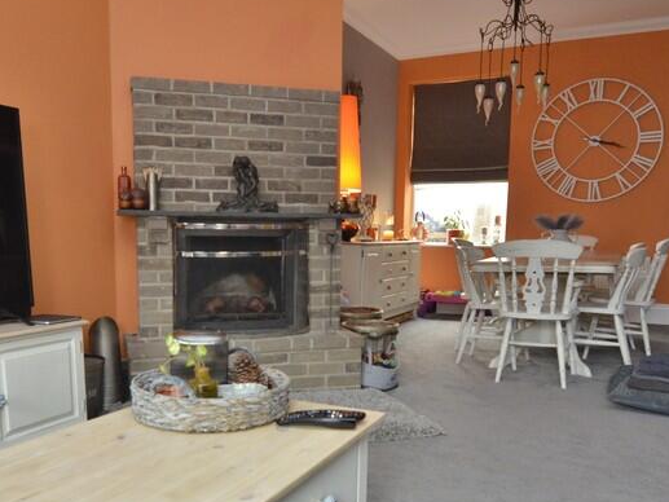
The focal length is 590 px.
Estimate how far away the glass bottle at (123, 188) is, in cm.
310.0
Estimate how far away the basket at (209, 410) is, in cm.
141.7
